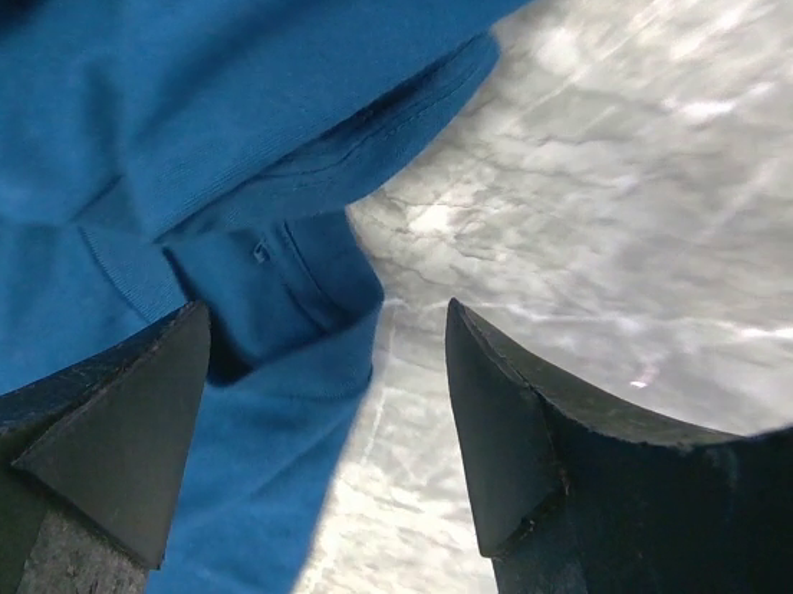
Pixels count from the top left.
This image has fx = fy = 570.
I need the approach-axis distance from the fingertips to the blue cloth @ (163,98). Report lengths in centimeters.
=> ~1.3 cm
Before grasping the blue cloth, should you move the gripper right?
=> no
